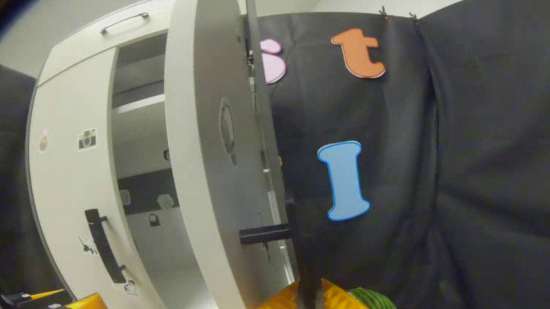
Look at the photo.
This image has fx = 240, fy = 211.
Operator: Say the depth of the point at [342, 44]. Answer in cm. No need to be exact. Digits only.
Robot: 80
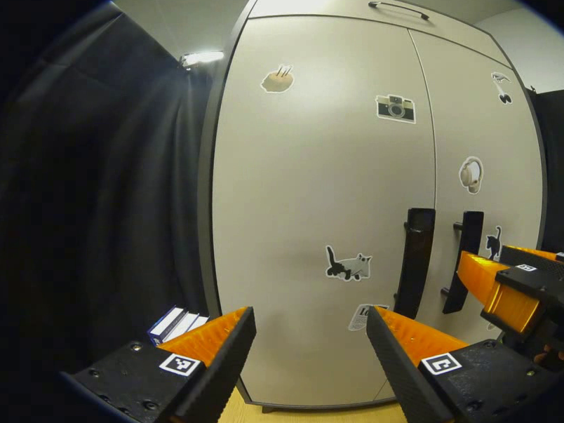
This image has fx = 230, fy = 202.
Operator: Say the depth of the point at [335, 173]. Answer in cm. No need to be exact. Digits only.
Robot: 22
